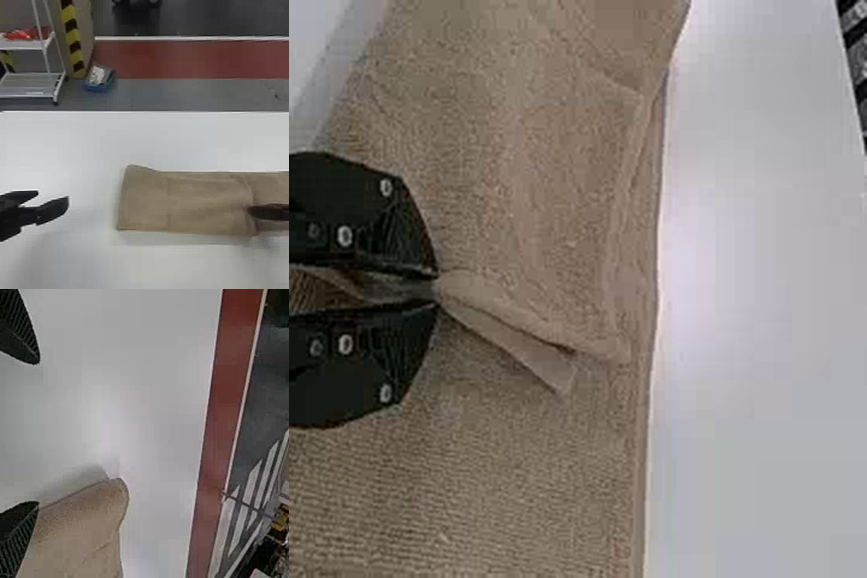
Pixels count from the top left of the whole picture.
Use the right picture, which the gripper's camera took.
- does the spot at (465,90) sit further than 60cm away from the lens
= No
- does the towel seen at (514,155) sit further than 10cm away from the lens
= Yes
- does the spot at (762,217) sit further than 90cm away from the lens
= No
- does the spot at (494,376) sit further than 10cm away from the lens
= Yes
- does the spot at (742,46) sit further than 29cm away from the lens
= Yes
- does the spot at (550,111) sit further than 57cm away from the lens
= No
